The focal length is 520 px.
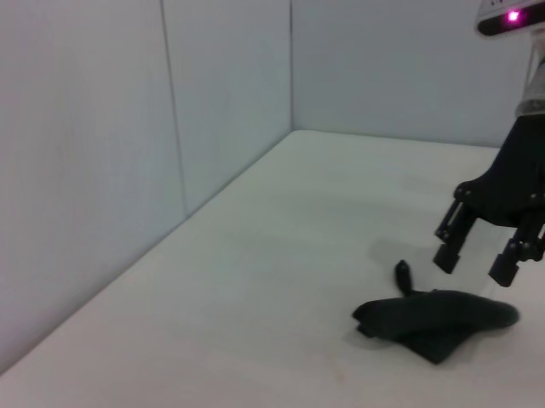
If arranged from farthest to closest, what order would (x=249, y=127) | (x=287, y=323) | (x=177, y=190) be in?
(x=249, y=127) > (x=177, y=190) > (x=287, y=323)

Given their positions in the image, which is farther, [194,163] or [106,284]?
[194,163]

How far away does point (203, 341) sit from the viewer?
49.0 centimetres

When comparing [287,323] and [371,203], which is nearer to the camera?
[287,323]

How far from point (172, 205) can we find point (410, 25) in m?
0.486

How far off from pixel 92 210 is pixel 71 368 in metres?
0.158

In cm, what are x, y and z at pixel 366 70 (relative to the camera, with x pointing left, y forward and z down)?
(-17.1, 89.6, -23.5)

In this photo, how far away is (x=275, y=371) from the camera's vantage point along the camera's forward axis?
17.88 inches

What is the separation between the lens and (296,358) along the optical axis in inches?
18.43

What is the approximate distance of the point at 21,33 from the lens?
1.392 feet

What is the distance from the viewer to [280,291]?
1.823 ft

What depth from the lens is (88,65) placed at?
494 mm

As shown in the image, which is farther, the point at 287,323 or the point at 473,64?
the point at 473,64

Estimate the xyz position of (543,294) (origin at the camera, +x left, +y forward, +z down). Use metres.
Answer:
(-0.286, 0.542, 0.092)

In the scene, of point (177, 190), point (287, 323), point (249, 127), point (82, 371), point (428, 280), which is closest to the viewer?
point (82, 371)

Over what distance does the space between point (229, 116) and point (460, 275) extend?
386 millimetres

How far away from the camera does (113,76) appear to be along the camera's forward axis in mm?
527

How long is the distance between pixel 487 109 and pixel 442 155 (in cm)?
10.3

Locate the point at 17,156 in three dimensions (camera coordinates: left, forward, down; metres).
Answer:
(0.212, 0.444, -0.042)

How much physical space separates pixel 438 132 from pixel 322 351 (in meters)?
0.566

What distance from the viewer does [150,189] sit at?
61.8 centimetres

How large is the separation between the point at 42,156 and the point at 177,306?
0.196 metres

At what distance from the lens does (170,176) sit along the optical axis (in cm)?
65.0
